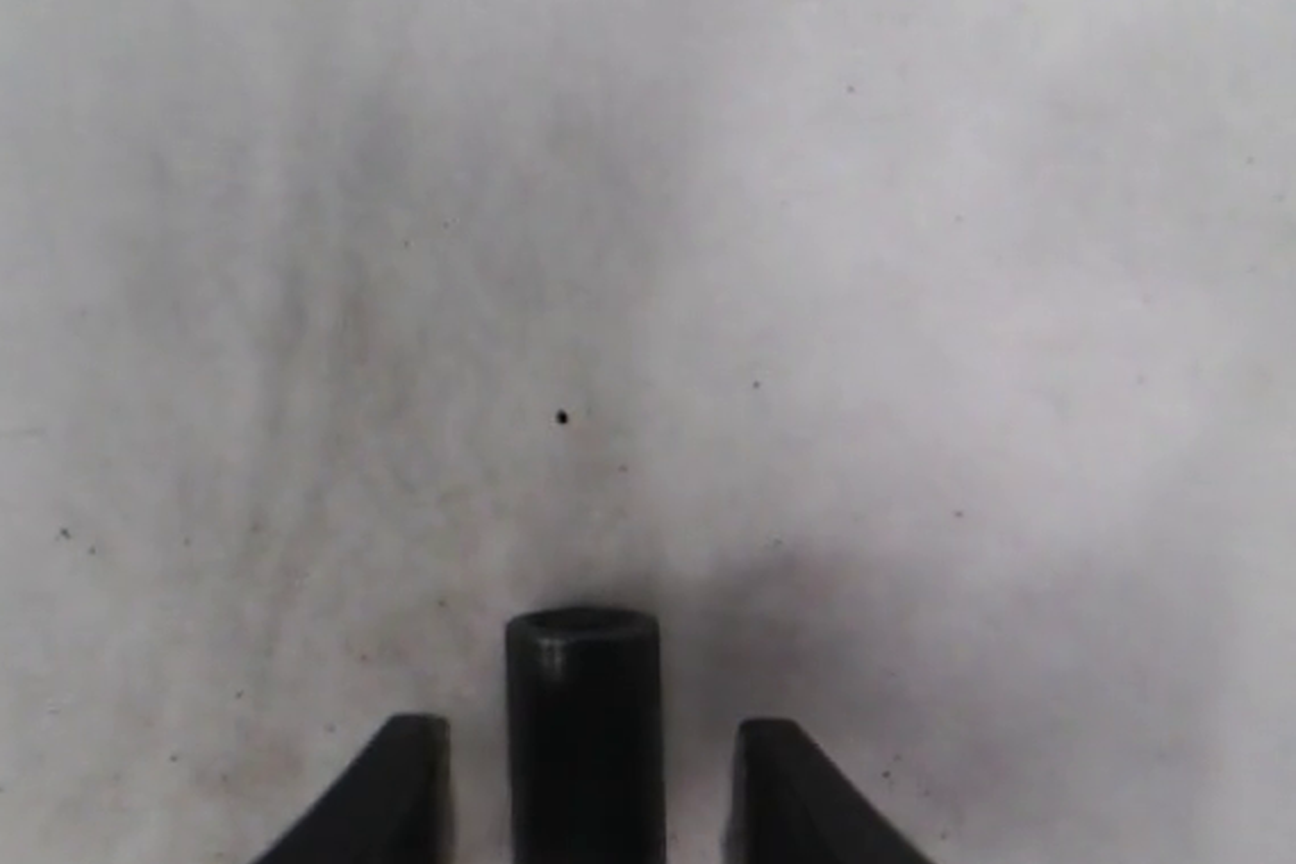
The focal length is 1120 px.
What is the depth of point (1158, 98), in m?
0.133
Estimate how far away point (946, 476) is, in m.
0.136
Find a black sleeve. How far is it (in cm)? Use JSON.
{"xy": [585, 771], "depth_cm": 12.3}
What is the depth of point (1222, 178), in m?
0.134
